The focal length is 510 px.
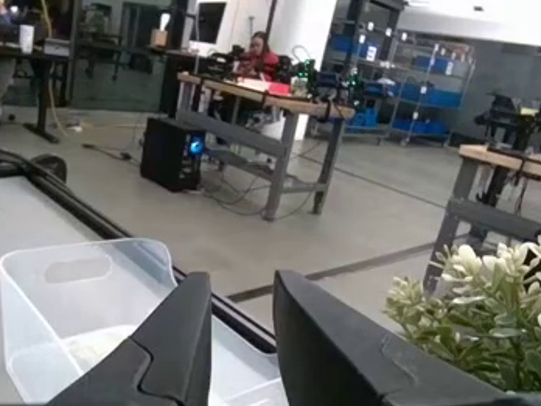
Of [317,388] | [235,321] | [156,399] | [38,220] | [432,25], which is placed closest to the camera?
[156,399]

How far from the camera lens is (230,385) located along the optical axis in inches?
14.59

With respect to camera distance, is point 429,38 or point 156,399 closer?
point 156,399

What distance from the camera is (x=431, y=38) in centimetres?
399.4

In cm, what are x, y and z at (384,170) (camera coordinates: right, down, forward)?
(85.3, -24.9, 402.6)

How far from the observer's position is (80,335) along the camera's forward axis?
0.373 m

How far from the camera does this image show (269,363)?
0.410m

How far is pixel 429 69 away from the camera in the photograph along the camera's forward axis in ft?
13.114

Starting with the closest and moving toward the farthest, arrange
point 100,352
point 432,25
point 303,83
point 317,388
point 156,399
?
point 156,399 < point 317,388 < point 100,352 < point 303,83 < point 432,25

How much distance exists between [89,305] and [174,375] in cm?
36.0

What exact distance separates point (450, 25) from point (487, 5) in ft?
0.853

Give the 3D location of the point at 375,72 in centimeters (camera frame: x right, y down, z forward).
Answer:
(79.2, -101.1, 407.1)

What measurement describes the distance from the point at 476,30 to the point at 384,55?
63.4 cm

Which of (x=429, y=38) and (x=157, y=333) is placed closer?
(x=157, y=333)

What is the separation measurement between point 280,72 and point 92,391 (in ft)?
6.145

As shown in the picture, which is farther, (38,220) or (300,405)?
(38,220)

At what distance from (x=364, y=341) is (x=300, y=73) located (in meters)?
1.828

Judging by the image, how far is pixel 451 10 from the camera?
153.71 inches

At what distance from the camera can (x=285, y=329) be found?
0.094m

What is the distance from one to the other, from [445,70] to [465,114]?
1.173 ft

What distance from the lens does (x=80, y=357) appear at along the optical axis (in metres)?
0.347

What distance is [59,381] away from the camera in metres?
0.262

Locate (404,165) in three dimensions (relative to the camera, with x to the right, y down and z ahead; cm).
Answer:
(100.9, -28.5, 405.4)
